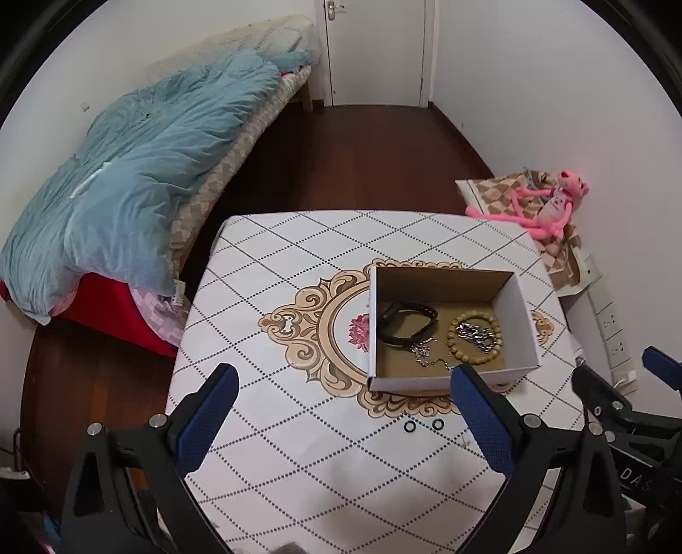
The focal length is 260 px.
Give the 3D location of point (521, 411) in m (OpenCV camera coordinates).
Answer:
(0.219, 0.148, 0.239)

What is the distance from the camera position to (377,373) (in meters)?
0.28

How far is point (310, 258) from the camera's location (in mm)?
379

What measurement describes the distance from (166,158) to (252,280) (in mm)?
342

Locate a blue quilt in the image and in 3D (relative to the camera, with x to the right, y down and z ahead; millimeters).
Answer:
[141,183], at (-353, -185, 330)

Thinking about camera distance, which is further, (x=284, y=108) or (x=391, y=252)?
(x=284, y=108)

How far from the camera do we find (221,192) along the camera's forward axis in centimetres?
59.2

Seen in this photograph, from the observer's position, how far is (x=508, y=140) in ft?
2.97

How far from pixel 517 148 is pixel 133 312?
146.5 cm

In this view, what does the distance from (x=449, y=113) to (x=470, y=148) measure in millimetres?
489

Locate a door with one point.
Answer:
(375, 51)

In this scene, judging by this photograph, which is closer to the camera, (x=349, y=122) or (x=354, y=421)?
(x=354, y=421)

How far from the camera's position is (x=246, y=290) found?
35.3 cm

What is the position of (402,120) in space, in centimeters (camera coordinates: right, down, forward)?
(46.5, -132.2, 170.0)

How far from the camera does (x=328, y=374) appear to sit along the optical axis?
286 millimetres

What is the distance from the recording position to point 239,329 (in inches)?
12.59

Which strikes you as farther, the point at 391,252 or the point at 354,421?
the point at 391,252

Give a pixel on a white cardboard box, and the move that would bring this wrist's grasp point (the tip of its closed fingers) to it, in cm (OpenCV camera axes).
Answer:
(518, 324), offset (20.4, 0.6, 12.1)

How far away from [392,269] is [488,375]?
0.15m

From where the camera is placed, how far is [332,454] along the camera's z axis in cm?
23.6
